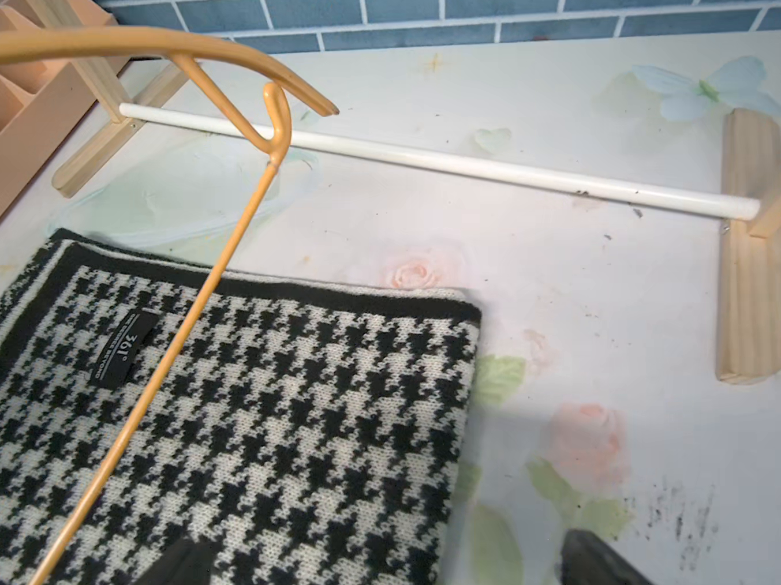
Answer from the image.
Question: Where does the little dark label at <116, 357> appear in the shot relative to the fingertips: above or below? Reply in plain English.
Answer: In the shot, the little dark label at <116, 357> is above the fingertips.

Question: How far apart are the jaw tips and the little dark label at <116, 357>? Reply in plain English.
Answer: From the end effector fingertips to the little dark label at <116, 357> it is 0.249 m.

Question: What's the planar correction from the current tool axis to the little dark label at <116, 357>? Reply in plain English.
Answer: In the gripper's frame, pointing the fingers straight at the little dark label at <116, 357> calls for a shift of 0.179 m to the left and 0.048 m down.

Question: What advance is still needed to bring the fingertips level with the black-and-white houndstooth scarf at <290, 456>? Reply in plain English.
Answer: Moving straight along its axis, the tool tip reaches the level of the black-and-white houndstooth scarf at <290, 456> after 0.104 m.

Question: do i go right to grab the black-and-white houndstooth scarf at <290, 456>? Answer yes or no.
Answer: No

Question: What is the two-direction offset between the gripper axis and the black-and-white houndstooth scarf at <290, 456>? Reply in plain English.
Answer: In the gripper's frame, pointing the fingers straight at the black-and-white houndstooth scarf at <290, 456> calls for a shift of 0.049 m to the left and 0.071 m down.

